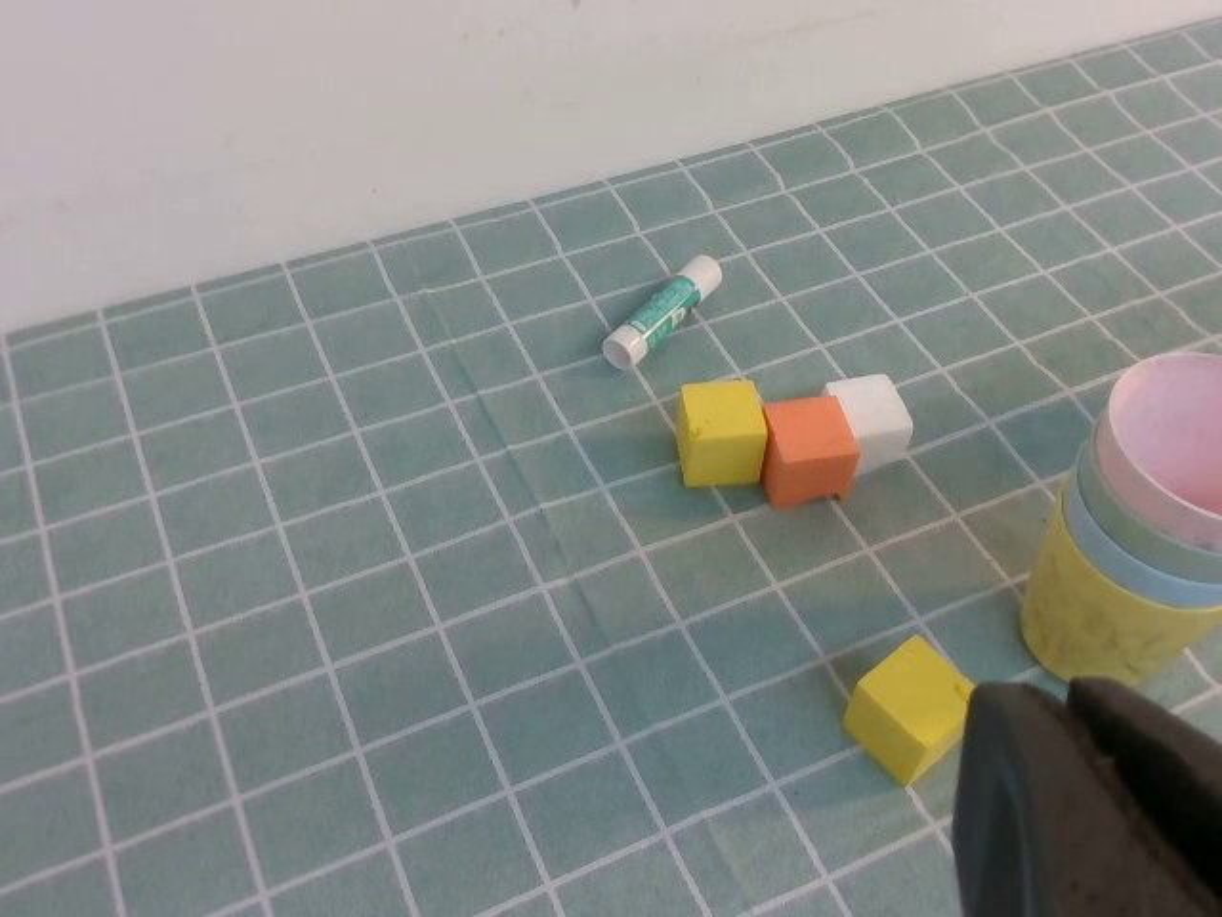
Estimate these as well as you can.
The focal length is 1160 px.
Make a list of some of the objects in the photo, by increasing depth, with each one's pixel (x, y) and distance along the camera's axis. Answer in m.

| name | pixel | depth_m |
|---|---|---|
| green cup | [1142, 541] | 0.395 |
| pink cup | [1159, 430] | 0.404 |
| yellow cube | [909, 709] | 0.433 |
| yellow cup | [1077, 621] | 0.445 |
| orange cube | [812, 451] | 0.507 |
| yellow cube | [722, 428] | 0.513 |
| white cube | [873, 407] | 0.535 |
| white and teal tube | [632, 341] | 0.571 |

